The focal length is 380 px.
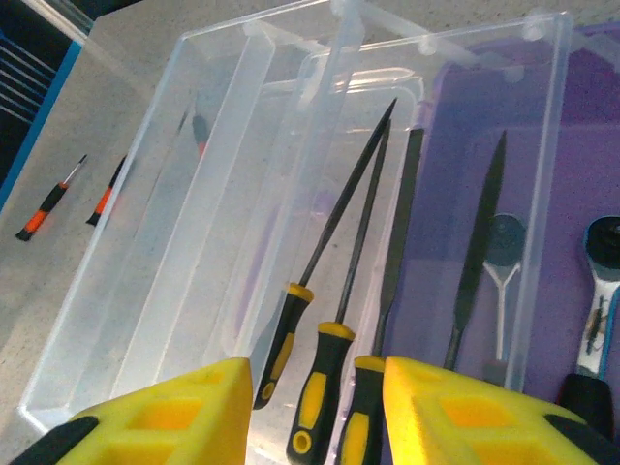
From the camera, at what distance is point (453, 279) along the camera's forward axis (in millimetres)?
233

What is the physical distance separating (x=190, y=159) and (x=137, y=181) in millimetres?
38

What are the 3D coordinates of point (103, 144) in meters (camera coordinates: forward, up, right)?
(0.507, 0.123, -0.280)

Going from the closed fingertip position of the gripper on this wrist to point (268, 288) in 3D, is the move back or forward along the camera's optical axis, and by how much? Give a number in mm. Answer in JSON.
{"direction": "forward", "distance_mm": 55}

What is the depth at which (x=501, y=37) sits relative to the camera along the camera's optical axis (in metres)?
0.173

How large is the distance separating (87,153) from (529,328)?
22.31 inches

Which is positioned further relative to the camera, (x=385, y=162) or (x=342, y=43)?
(x=385, y=162)

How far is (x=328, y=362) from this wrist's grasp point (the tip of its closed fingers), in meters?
0.075

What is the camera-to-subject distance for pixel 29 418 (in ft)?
0.588

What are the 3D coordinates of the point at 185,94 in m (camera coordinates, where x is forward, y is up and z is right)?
(0.236, 0.089, -0.079)

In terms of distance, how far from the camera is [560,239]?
213 millimetres

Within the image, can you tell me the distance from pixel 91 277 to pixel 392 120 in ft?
0.603

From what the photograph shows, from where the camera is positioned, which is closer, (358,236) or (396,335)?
(358,236)

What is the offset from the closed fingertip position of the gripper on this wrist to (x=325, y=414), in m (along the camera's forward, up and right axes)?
(0.064, -0.039, 0.004)

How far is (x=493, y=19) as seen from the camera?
0.285 m

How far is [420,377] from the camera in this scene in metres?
0.077

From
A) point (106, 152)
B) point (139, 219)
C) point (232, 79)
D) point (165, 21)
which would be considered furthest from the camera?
point (165, 21)

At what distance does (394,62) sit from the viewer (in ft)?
0.673

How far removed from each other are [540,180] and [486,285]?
10.0cm

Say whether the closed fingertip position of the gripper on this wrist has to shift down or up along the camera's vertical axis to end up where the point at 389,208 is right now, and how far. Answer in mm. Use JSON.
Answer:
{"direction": "up", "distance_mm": 48}

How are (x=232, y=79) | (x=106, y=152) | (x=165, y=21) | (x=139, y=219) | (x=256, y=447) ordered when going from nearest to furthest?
1. (x=232, y=79)
2. (x=139, y=219)
3. (x=256, y=447)
4. (x=106, y=152)
5. (x=165, y=21)

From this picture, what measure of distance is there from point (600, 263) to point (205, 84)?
0.812 ft

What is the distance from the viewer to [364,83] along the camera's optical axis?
0.728ft

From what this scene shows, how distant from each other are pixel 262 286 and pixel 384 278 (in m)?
0.058

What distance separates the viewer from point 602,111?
211 millimetres

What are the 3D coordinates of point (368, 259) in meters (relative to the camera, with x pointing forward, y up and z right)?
(0.183, -0.011, 0.028)

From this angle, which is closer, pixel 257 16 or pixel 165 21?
pixel 257 16
